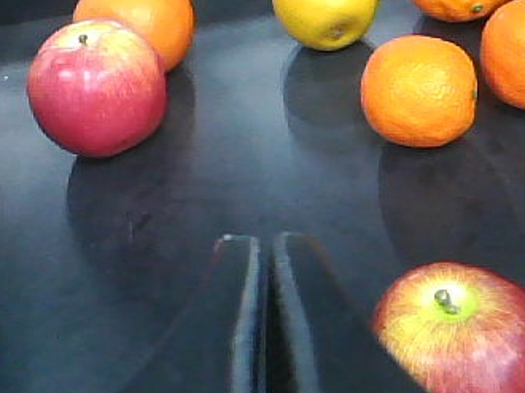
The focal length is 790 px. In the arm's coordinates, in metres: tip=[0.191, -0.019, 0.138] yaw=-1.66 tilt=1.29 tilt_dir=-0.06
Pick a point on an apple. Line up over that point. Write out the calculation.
Apple: at (468, 349)
Going straight down, the gripper lands: below the picture
Gap right in the picture ≈ 0.066 m
Gap up in the picture ≈ 0.104 m
Picture right, in the arm's axes = (cos(yaw), sin(yaw)) = (cos(-1.66), sin(-1.66)) = (-0.089, -0.996)
Picture up, in the arm's axes = (-sin(yaw), cos(yaw)) = (0.996, -0.089)
Move = gap right × picture right + gap up × picture up = 0.066 × (-0.089, -0.996) + 0.104 × (0.996, -0.089) = (0.098, -0.075) m
New position = tip + move = (0.191, -0.019) + (0.098, -0.075) = (0.289, -0.094) m
Length of the move = √(0.098² + (-0.075)²) = 0.123 m
Lined up before moving (within 0.02 m)? 0.123 ≥ 0.02, so no
